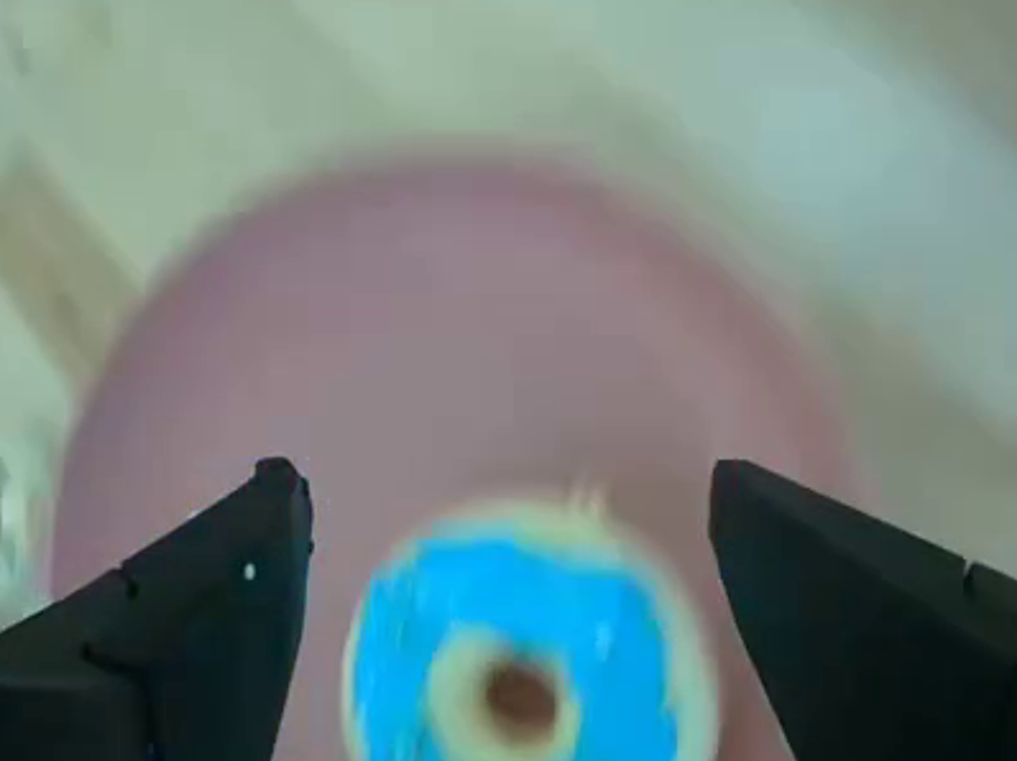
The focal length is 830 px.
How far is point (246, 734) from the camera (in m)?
0.08
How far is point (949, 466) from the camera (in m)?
0.17
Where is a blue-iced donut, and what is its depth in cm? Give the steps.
Pixel: (522, 683)
Edges: (348, 653), (698, 653)
Apparent size = 698 - 348 = 350 px
Real size ≈ 6.9 cm
Distance from the camera = focal length × real size / apparent size = 830 × 6.9 / 350 = 16.4 cm
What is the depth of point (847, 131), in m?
0.19
